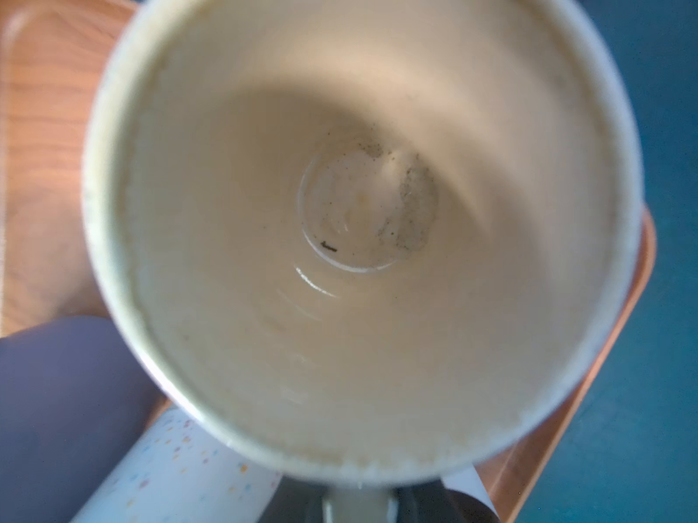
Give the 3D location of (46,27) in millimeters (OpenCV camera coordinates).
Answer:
(-132, -95, 122)

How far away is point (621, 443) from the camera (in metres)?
0.17

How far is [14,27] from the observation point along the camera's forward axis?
0.12m

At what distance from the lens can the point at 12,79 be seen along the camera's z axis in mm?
129

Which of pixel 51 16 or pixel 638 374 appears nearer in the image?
pixel 51 16

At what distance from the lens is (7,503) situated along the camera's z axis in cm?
9.3

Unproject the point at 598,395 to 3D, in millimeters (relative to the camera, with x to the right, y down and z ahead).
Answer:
(137, 68, 165)

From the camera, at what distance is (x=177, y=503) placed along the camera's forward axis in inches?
3.77

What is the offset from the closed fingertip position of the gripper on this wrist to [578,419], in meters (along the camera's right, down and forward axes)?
(0.129, 0.039, 0.072)

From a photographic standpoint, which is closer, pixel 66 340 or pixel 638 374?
pixel 66 340

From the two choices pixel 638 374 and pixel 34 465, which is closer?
pixel 34 465

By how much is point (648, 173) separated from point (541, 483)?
0.17m

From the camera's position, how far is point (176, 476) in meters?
0.10

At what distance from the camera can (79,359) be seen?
0.422 ft

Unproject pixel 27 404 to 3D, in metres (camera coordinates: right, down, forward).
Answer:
(-0.111, 0.046, 0.106)

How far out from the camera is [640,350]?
15.7 cm

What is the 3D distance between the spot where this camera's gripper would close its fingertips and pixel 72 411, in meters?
0.11

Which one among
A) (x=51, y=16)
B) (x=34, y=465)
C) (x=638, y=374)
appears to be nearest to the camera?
(x=34, y=465)

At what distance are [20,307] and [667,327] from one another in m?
0.34

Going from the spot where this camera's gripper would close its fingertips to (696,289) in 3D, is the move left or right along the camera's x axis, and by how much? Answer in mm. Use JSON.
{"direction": "right", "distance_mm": 175}

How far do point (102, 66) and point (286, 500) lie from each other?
17.0 centimetres

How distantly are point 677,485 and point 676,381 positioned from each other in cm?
6.7

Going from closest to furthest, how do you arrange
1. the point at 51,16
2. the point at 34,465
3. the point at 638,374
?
1. the point at 34,465
2. the point at 51,16
3. the point at 638,374

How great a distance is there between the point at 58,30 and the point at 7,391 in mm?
137

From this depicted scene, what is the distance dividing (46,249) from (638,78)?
0.29 m

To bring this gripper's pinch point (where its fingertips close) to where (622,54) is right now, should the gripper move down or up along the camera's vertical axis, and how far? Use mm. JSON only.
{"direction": "up", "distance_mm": 128}

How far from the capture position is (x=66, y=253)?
0.15 m
